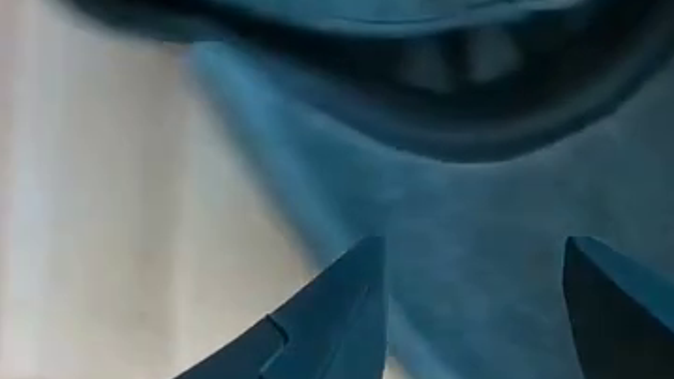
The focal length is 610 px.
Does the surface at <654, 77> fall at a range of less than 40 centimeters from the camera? Yes
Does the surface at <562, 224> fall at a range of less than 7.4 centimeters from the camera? No
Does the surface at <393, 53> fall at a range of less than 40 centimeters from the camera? Yes
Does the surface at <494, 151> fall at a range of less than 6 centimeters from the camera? No
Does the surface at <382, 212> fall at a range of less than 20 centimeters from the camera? Yes
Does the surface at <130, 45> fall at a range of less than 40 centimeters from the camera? Yes
